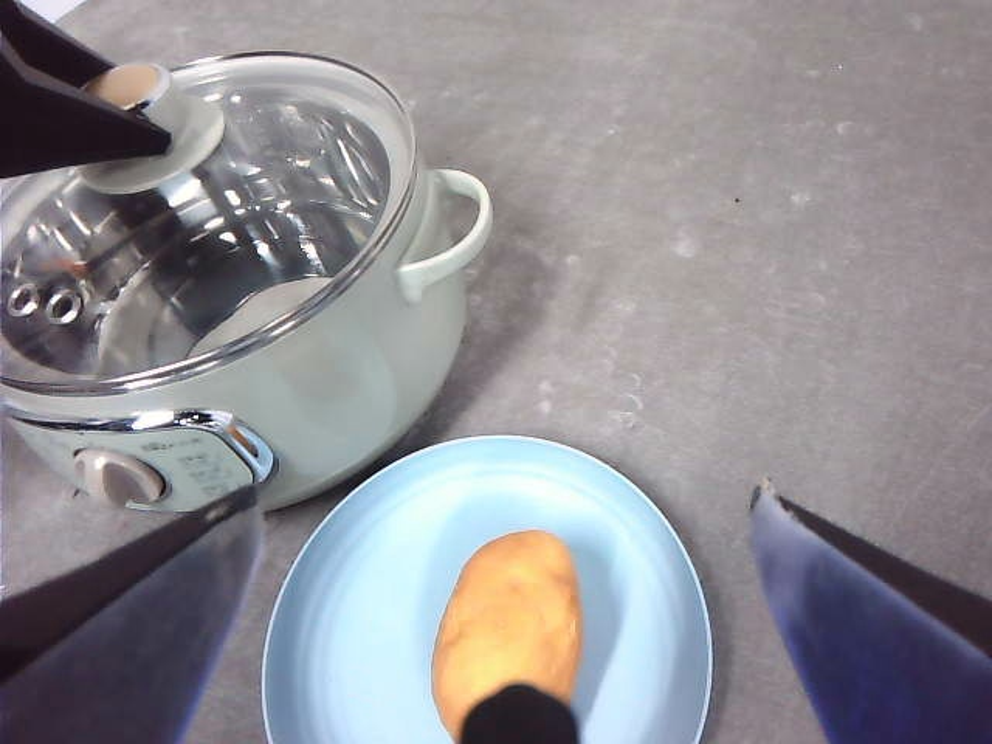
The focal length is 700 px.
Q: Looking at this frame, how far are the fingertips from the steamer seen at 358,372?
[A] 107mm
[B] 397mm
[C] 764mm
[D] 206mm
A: [D]
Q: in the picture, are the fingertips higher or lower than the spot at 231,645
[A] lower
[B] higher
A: [B]
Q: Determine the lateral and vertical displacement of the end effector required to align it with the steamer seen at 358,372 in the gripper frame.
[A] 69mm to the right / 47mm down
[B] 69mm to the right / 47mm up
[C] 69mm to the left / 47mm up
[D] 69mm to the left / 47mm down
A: [D]
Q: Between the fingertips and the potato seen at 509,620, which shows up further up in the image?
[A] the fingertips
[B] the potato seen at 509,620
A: [A]
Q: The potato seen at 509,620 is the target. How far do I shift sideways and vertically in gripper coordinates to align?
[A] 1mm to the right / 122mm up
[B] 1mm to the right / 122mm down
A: [B]
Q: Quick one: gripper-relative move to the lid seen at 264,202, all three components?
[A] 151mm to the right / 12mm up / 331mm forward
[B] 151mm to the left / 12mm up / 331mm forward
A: [B]
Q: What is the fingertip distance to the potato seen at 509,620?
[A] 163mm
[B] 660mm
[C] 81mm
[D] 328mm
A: [A]
